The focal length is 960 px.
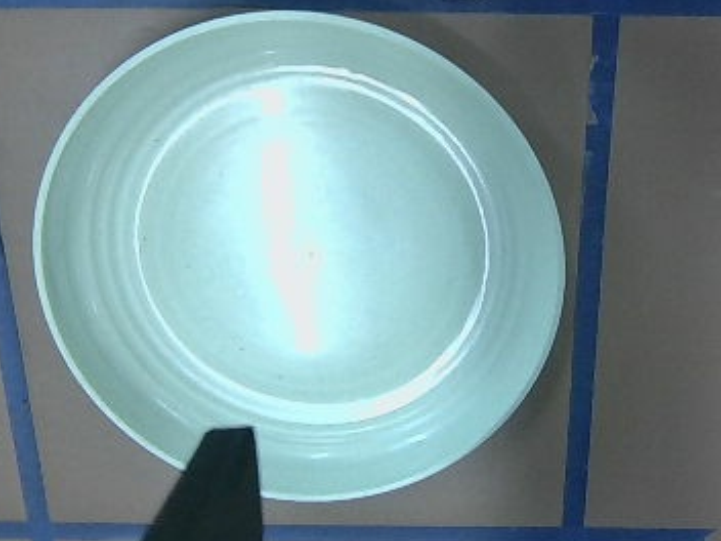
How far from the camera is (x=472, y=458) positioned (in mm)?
416

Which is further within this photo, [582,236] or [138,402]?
[138,402]

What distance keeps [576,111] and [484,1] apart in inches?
2.12

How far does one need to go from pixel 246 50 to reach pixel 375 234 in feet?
0.280

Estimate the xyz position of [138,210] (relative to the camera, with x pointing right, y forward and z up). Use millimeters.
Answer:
(-84, 377, 23)

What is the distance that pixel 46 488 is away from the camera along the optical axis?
1.458 feet

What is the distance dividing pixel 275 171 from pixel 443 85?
0.074 meters

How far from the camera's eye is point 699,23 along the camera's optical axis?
33.4 cm

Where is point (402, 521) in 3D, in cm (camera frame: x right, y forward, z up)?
(1.9, 43.4, -11.1)

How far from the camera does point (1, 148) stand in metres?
0.382

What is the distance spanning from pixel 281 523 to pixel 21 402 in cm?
12.2

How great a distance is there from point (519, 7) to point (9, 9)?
185 mm

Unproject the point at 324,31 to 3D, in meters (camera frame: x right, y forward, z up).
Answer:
(-0.012, 0.330, 0.082)

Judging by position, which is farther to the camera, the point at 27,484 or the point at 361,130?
the point at 27,484

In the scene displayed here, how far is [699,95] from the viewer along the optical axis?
344 millimetres

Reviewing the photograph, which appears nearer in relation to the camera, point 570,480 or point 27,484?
point 570,480

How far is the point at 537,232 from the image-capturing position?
1.162 feet

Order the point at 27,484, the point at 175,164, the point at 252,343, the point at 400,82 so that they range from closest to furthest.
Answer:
the point at 400,82, the point at 175,164, the point at 252,343, the point at 27,484

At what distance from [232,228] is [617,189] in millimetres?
150

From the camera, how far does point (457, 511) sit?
0.429m

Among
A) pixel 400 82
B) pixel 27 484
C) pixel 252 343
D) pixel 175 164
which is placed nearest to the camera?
pixel 400 82

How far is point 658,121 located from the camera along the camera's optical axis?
0.350m

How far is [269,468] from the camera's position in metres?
0.406
